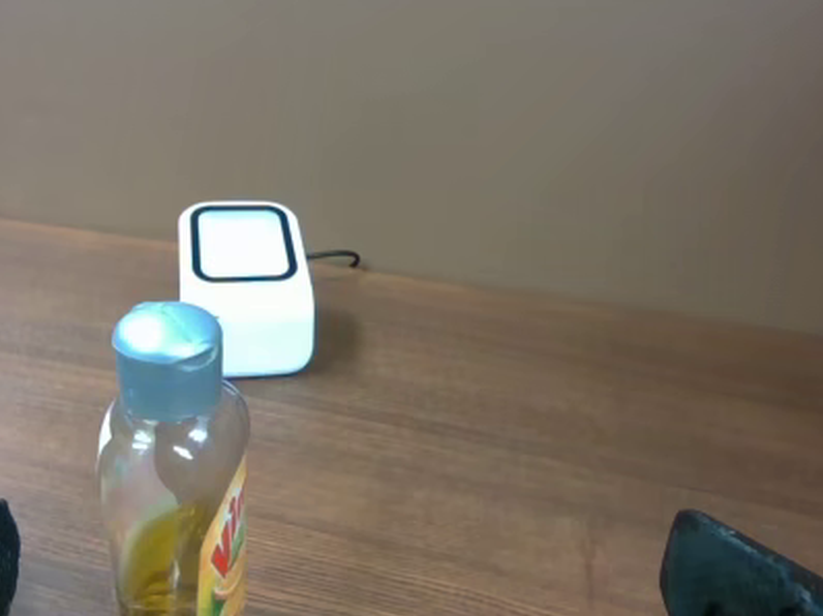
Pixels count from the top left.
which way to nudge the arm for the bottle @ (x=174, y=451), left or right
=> left
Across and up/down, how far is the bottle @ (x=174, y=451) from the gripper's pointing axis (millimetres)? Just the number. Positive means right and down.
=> (-49, 51)
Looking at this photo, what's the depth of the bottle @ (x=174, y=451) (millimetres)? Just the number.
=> 194
